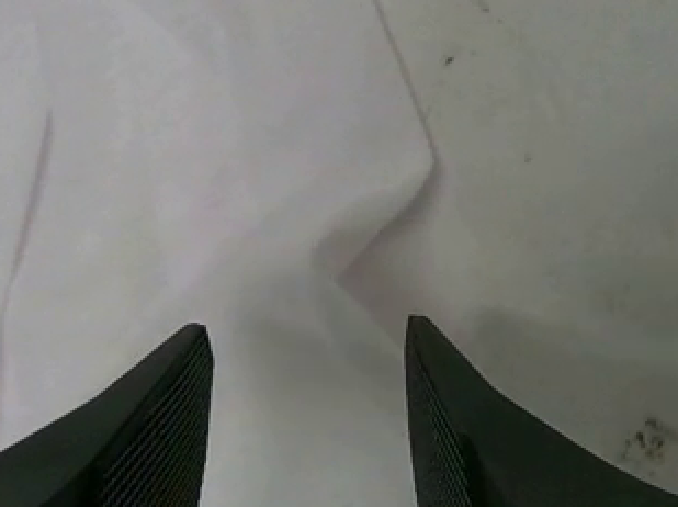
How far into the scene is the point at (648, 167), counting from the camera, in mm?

136

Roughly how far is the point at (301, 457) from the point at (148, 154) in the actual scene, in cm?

8.6

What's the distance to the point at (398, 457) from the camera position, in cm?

18.3

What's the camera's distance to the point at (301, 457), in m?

0.204

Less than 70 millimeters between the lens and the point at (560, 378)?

no

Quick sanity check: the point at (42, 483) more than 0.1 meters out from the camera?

no

